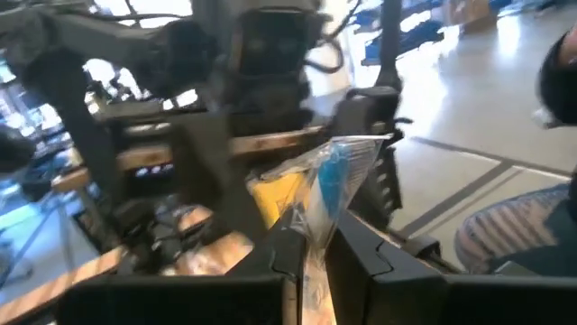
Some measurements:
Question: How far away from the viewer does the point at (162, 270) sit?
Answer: Looking through the camera, the point at (162, 270) is about 21.5 inches away.

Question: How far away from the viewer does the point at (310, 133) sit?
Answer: Looking through the camera, the point at (310, 133) is about 8.1 inches away.

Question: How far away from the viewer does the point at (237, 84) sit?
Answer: Looking through the camera, the point at (237, 84) is about 7.3 inches away.

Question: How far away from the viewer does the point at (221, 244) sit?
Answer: Looking through the camera, the point at (221, 244) is about 22.6 inches away.

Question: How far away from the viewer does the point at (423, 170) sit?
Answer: Looking through the camera, the point at (423, 170) is about 83.4 inches away.

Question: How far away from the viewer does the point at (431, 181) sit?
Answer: Looking through the camera, the point at (431, 181) is about 77.5 inches away.

